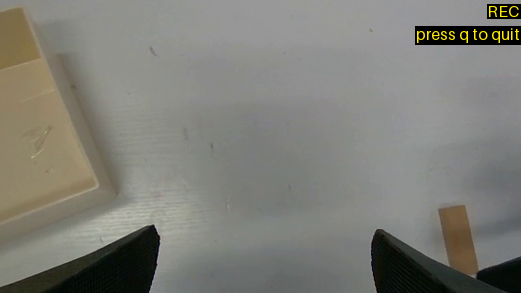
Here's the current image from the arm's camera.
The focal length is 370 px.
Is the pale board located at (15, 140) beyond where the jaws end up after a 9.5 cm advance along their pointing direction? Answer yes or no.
yes
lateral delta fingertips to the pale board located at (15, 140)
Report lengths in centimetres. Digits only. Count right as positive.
-22.5
